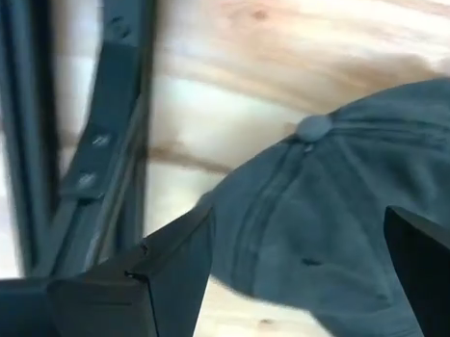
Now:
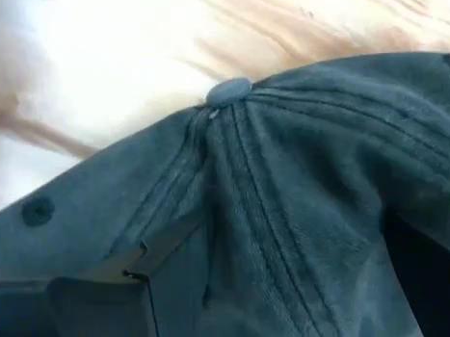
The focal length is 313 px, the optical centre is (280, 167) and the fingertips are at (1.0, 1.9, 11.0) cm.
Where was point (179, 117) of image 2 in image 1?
[273, 151]
